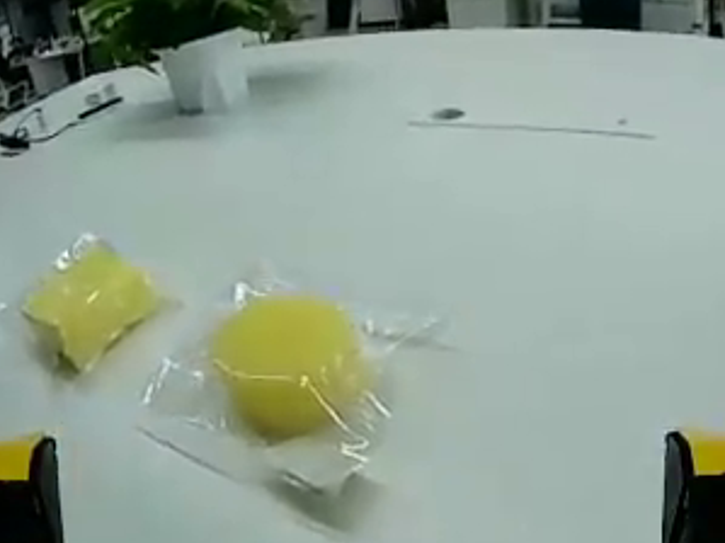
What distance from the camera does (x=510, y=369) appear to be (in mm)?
273

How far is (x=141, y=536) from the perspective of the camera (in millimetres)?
209

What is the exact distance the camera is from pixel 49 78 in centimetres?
486.7

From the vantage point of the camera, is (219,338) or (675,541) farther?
(219,338)

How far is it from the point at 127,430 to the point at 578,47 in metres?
1.068

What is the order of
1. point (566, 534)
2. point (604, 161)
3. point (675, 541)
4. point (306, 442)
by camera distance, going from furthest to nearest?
1. point (604, 161)
2. point (306, 442)
3. point (566, 534)
4. point (675, 541)

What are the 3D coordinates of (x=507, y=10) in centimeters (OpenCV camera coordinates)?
(91.8, -161.0, 280.4)

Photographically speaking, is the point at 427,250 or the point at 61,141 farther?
the point at 61,141

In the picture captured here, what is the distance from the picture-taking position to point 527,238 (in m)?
0.384

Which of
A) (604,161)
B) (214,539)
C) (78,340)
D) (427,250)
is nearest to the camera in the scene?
(214,539)

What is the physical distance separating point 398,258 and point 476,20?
3060mm

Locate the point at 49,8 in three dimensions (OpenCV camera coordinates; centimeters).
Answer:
(-389.5, -313.9, 482.6)

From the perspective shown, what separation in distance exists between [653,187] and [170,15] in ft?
2.417

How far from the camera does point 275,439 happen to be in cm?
25.4

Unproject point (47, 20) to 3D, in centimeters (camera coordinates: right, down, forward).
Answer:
(-391.9, -298.7, 486.6)

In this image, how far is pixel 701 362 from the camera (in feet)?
0.797

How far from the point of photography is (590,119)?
591 millimetres

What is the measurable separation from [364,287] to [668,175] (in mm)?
325

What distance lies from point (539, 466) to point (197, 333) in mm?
239

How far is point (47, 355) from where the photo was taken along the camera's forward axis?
0.338 metres

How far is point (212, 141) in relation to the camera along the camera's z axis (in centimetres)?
73.7

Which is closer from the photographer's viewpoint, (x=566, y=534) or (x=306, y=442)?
(x=566, y=534)

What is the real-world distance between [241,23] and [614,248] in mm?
684
